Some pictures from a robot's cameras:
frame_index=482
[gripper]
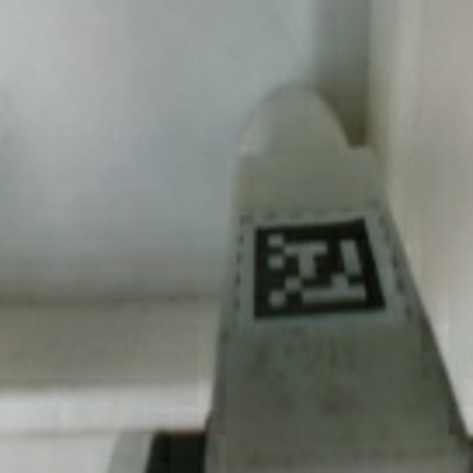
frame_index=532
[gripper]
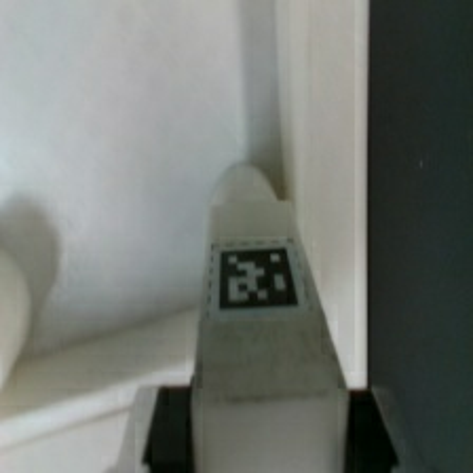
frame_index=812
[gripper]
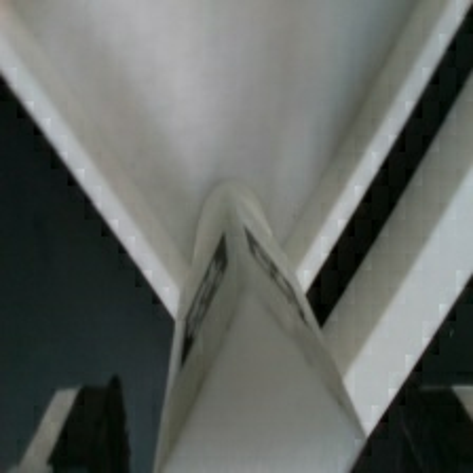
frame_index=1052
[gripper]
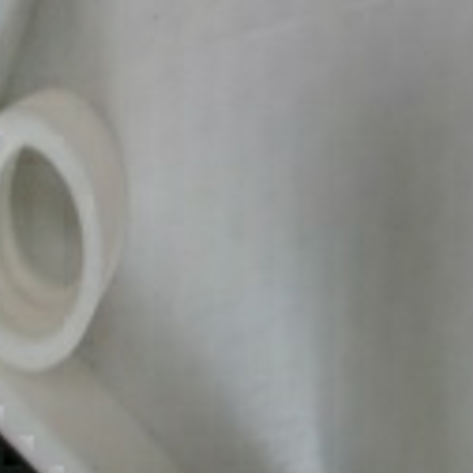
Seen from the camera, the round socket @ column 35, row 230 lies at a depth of 162 mm.
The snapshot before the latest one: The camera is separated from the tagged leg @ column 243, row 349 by 64 mm.
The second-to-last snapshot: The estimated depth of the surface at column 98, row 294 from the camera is 158 mm.
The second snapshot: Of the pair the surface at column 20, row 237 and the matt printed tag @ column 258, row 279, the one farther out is the surface at column 20, row 237.
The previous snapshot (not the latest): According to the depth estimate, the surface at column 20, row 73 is 119 mm from the camera.
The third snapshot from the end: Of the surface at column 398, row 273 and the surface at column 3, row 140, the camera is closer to the surface at column 3, row 140.
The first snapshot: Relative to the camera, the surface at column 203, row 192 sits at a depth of 152 mm.
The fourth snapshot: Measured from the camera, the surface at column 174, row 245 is 162 mm away.
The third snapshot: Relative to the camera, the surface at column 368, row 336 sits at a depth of 136 mm.
